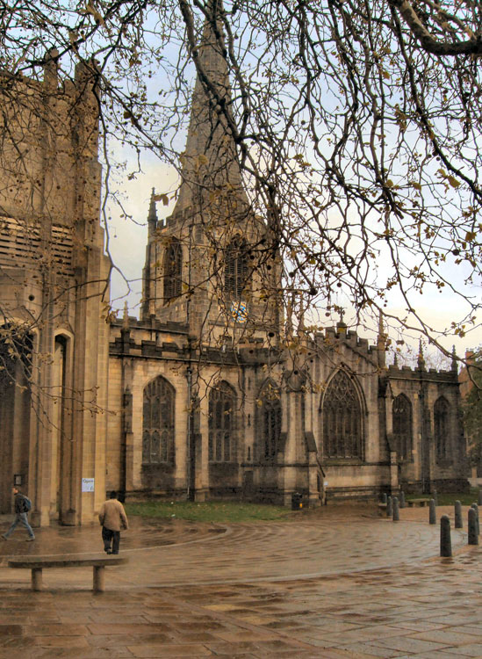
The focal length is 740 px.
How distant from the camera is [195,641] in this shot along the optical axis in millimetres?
6805

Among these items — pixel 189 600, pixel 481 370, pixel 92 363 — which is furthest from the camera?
pixel 92 363

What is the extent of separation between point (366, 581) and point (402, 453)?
34990 mm

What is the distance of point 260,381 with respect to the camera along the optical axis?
38562 mm

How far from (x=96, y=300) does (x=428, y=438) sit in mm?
28163

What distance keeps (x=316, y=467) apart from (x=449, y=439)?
16.9 metres

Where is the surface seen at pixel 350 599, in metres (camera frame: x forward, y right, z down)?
(9.69, 1.45, 3.56)

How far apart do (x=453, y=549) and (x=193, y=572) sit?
6.78 m

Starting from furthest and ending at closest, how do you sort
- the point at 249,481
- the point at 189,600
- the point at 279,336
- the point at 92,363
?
the point at 249,481 > the point at 92,363 > the point at 189,600 > the point at 279,336

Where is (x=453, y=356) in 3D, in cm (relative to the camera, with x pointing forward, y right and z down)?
(552, 160, 20)

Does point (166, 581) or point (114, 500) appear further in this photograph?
point (114, 500)

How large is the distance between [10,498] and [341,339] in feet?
63.0

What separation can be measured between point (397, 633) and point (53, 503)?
19231 millimetres

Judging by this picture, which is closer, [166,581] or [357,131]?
[357,131]

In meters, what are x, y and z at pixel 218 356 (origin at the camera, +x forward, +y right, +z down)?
(39.22, -1.22, 1.43)

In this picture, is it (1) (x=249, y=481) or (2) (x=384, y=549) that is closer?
(2) (x=384, y=549)

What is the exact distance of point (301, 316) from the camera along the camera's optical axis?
23.0 ft

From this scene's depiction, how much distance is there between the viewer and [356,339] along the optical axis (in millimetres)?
38875

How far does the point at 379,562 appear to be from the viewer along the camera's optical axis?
14477 millimetres

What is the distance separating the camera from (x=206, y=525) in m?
24.3

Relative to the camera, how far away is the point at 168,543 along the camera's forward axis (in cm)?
1900

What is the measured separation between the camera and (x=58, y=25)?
7293 mm

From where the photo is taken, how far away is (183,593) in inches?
395
